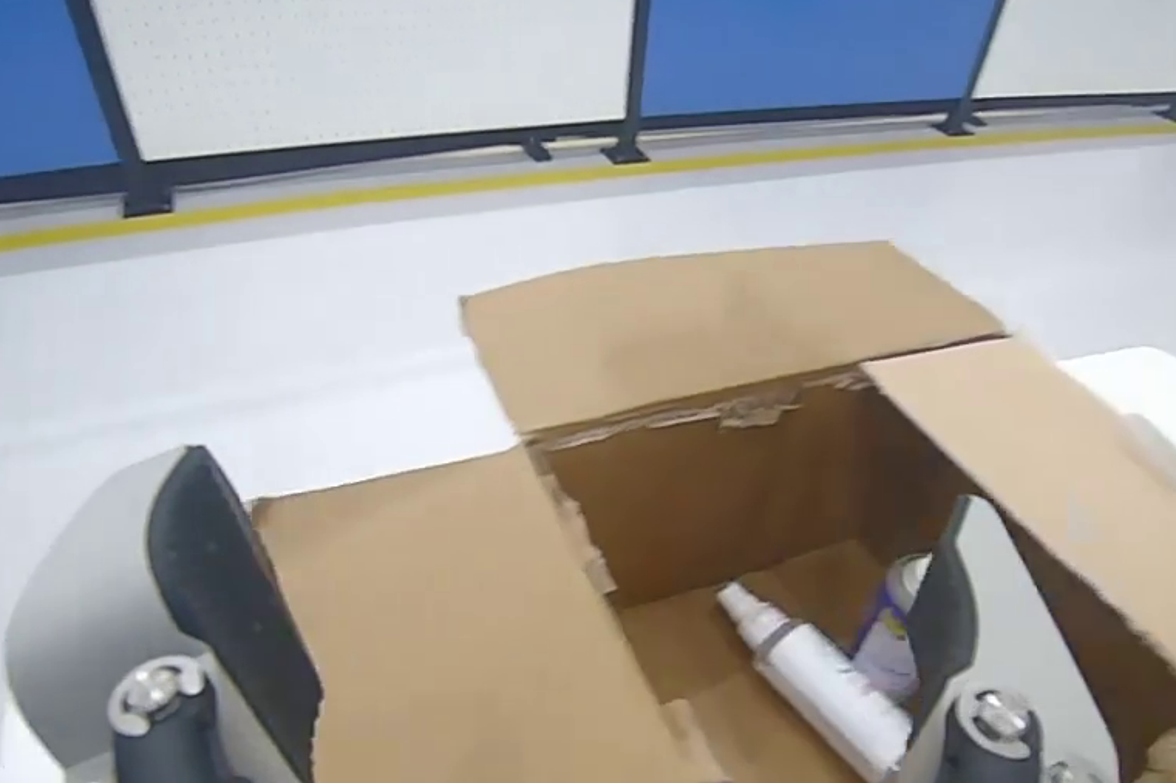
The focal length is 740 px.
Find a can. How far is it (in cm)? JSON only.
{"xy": [886, 657], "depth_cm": 38.2}
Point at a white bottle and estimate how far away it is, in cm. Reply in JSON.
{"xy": [796, 657], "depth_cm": 39.4}
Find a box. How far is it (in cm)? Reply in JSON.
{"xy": [549, 737], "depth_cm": 23.6}
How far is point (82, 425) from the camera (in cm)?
140.7
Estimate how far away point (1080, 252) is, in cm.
222.0
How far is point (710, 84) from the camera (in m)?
2.42
